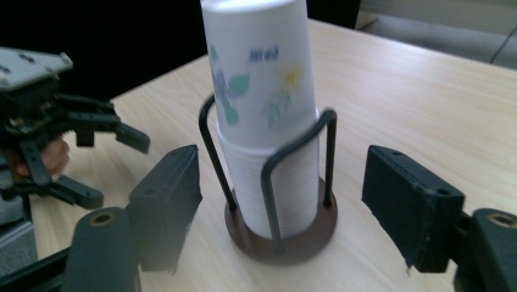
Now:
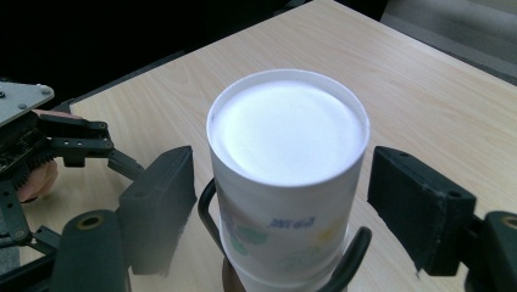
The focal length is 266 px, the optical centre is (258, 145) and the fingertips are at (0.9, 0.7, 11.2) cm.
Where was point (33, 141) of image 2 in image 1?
[52, 112]
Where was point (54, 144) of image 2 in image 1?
[69, 116]
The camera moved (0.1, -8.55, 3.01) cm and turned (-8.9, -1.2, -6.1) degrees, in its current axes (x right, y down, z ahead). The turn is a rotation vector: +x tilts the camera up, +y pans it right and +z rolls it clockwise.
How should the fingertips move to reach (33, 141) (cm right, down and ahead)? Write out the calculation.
Match in image 1: (52, 112)
Lens distortion: small
With the camera's turn undone = (52, 112) rotated by (8.9, 1.2, 6.1) degrees = (60, 48)
Parallax in y = 48 − 141 = -93 px
Pixels from centre = 48 − 145 = -97 px
Depth = (focal length × move down − pixels from centre × move ahead) ÷ parallax = (266 × (-8.55) − (-97) × 3.01) ÷ (-93) = (-2274.3 − (-291.97)) ÷ (-93) = -1982.33 ÷ (-93) = 21.3 cm
Right of the camera ≈ -18.2 cm
Down from the camera ≈ -0.3 cm
From the fingertips = (right, down, depth) − fingertips = (-18.2, -0.3, 21.3) − (0.9, 0.7, 11.2) = (-19.1, -1.0, 10.1) cm
Would the fingertips close on that exact spot? no
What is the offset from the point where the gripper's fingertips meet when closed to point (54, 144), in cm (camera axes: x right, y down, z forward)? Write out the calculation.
Match in image 1: (69, 116)
Lens distortion: small
With the camera's turn undone = (69, 116) rotated by (8.9, 1.2, 6.1) degrees = (77, 54)
Parallax in y = 54 − 144 = -90 px
Pixels from centre = 54 − 145 = -91 px
Depth = (focal length × move down − pixels from centre × move ahead) ÷ parallax = (266 × (-8.55) − (-91) × 3.01) ÷ (-90) = (-2274.3 − (-273.91)) ÷ (-90) = -2000.39 ÷ (-90) = 22.2 cm
Right of the camera ≈ -17.2 cm
Down from the camera ≈ -0.1 cm
From the fingertips = (right, down, depth) − fingertips = (-17.2, -0.1, 22.2) − (0.9, 0.7, 11.2) = (-18.1, -0.8, 11.0) cm
Would the fingertips close on that exact spot? no
